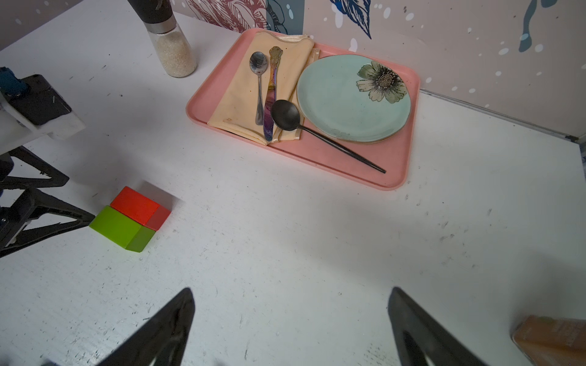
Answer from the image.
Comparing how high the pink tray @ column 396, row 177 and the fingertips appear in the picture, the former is higher.
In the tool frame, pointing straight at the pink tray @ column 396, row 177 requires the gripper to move down.
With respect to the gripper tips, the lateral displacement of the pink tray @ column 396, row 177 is 16 cm right.
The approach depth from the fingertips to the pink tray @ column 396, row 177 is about 23 cm.
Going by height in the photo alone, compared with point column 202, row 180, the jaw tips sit lower.
